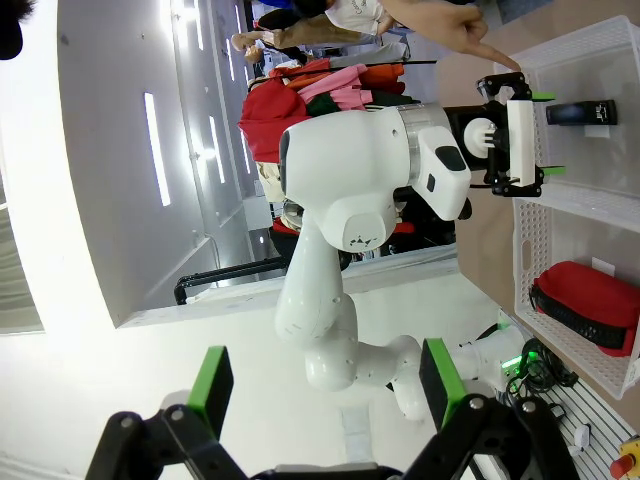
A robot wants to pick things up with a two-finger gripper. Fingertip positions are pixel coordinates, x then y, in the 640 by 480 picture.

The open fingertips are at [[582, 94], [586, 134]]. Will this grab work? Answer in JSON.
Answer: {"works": true}

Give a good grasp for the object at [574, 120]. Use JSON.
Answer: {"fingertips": [[582, 95], [586, 132]]}

